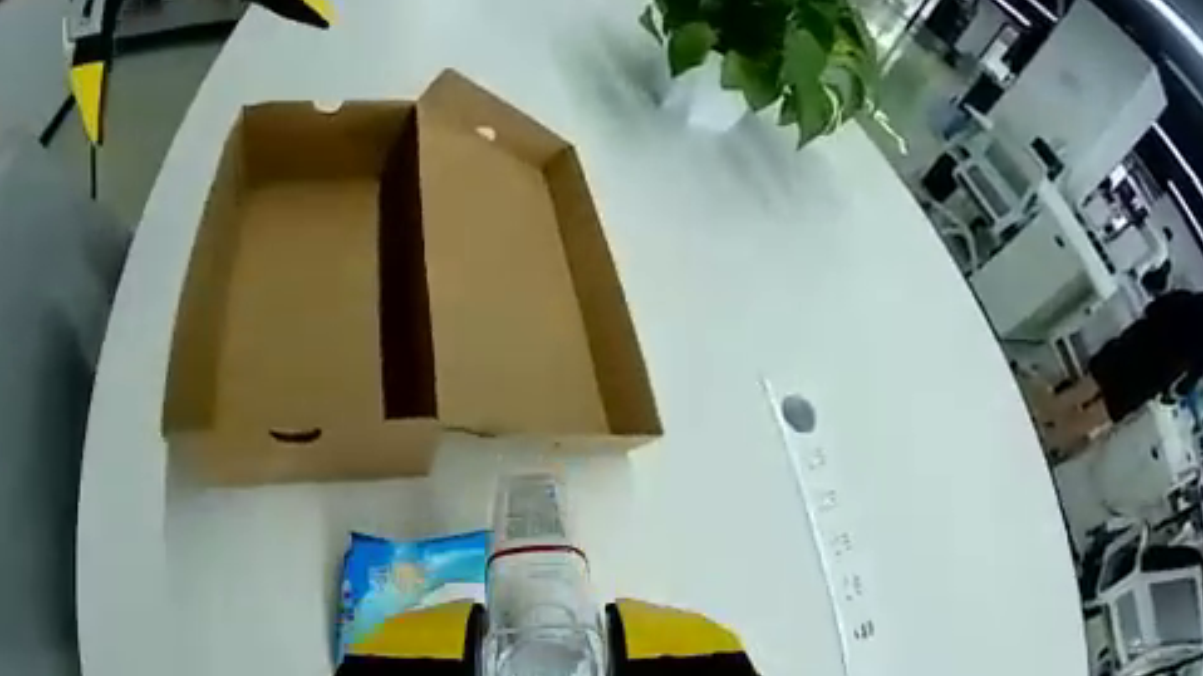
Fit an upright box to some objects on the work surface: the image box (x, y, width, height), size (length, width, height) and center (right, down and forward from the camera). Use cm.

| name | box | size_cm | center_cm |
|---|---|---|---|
| open brown cardboard box | [163, 70, 498, 415] | [31.8, 31.2, 8.9] | [-13.6, -5.8, 36.0] |

